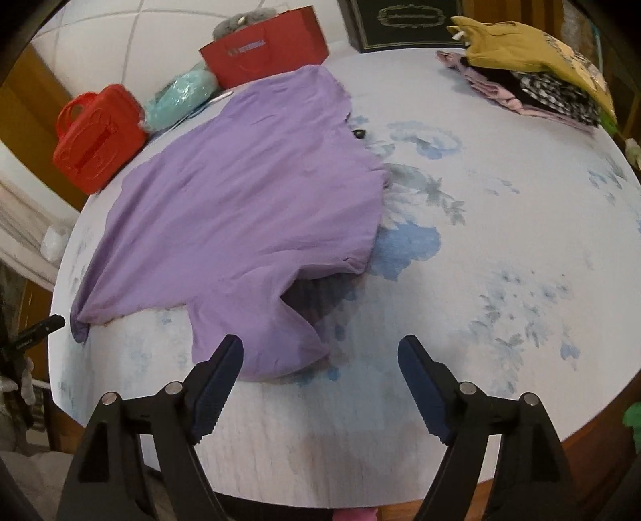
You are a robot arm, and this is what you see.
**Of the spot at pixel x=162, y=313 and the spot at pixel x=440, y=333, which is a longer way from the camera?**
spot at pixel x=162, y=313

**Range to the spot at pixel x=240, y=425? I need it in m. No need to be exact. Digits only.**
0.16

**How far is the spot at pixel x=351, y=278 from where the picture was taken? I need it in m. No need to be exact. Digits only.**
0.19

**Is the distance from the camera to the spot at pixel x=208, y=193 smaller than the distance from the camera to the spot at pixel x=369, y=476? Yes or no?**
no

**If I'm looking through this camera, how far away is the spot at pixel x=343, y=383? I need it in m. No need to be exact. Digits only.**
0.16

**Compute the norm of the vector from the spot at pixel x=351, y=278 to the spot at pixel x=343, y=383. I need it in m. No need to be exact. Digits only.**
0.08

